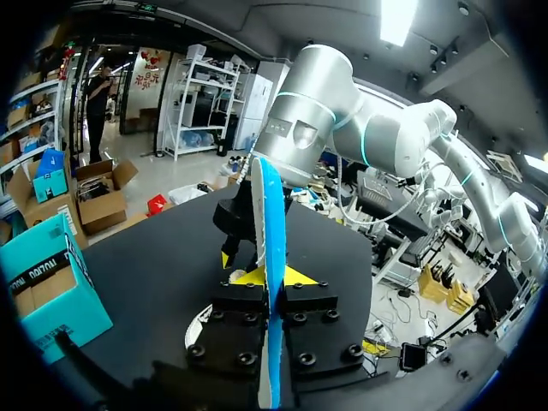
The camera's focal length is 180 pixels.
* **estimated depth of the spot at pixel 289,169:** 23 centimetres.
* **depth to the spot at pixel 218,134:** 346 centimetres.
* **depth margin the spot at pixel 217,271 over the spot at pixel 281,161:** 17 centimetres.
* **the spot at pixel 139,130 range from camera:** 303 centimetres.
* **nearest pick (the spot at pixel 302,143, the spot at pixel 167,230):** The spot at pixel 302,143.
